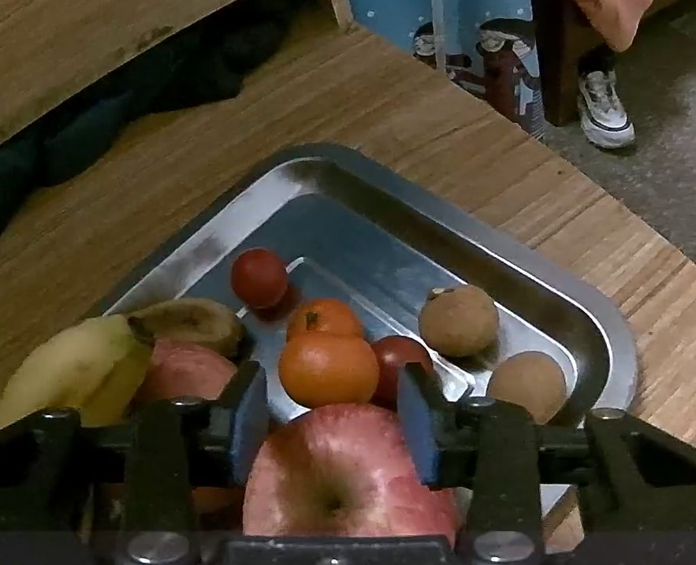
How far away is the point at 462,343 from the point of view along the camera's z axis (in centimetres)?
21.0

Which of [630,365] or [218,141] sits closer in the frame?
[630,365]

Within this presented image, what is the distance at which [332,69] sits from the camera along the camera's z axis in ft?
1.144

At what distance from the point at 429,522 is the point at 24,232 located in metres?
0.309

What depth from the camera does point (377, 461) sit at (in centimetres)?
15.8

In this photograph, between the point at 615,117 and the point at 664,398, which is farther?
the point at 615,117

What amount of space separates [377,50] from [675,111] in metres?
1.177

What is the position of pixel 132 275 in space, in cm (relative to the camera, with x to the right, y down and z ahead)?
(-10.3, -0.2, 27.0)

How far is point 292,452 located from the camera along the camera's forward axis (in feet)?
0.541

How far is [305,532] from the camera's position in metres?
0.150

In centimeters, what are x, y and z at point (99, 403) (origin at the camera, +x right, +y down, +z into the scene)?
(-7.1, 3.6, 15.6)

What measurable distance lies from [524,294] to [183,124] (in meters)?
0.240

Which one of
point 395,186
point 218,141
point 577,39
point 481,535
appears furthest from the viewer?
point 577,39

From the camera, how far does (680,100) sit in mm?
1221

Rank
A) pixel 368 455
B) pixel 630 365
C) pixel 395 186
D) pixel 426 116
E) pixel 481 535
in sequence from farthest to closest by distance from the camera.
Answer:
1. pixel 426 116
2. pixel 395 186
3. pixel 630 365
4. pixel 368 455
5. pixel 481 535

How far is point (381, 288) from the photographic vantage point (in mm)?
251

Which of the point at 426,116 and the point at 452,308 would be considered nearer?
the point at 452,308

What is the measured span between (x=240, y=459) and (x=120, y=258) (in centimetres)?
22.8

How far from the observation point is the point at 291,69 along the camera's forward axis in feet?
1.177

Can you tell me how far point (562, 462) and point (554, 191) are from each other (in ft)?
0.624

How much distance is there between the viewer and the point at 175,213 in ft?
1.016

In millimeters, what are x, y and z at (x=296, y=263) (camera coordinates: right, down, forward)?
(-23, -9, 270)

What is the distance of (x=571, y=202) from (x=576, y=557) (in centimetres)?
22.1
